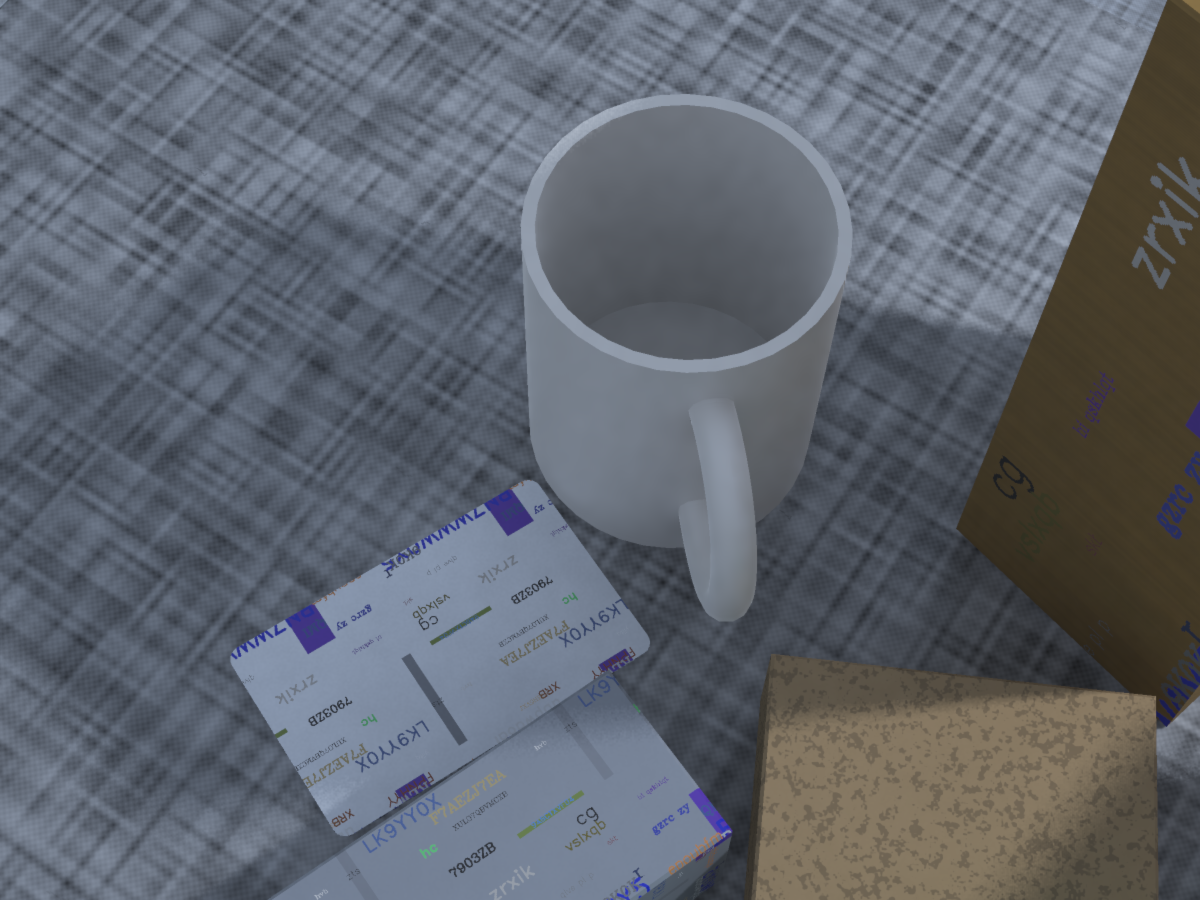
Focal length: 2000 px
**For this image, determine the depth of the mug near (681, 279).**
50.4 centimetres

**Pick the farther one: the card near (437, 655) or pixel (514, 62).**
pixel (514, 62)

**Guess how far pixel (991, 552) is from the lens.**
48.2 centimetres

